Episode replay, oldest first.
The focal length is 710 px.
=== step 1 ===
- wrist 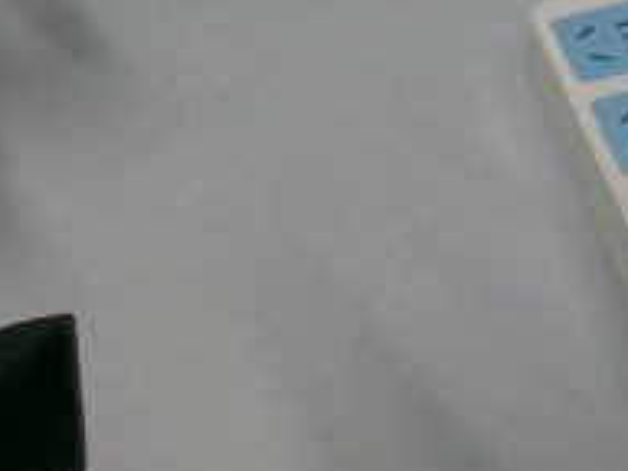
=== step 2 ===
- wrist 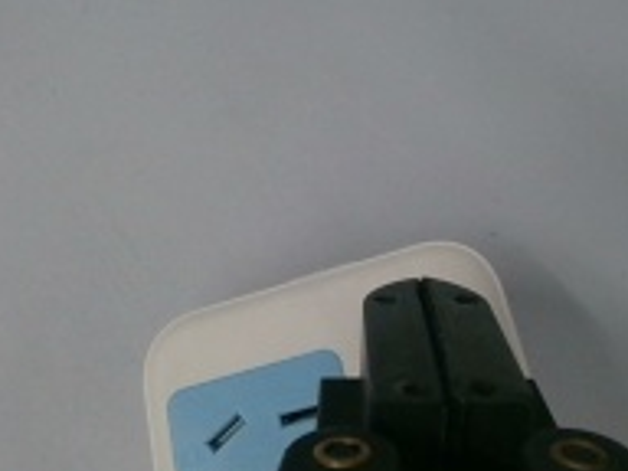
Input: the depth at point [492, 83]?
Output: 17 centimetres
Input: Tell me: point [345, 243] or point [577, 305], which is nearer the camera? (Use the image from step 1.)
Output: point [577, 305]
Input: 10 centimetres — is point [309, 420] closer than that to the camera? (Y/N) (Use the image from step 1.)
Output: N
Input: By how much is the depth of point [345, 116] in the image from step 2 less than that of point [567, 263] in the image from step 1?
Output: 5 centimetres
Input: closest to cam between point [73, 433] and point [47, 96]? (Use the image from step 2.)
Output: point [73, 433]
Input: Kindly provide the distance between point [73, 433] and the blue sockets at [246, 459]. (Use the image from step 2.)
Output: 6 centimetres
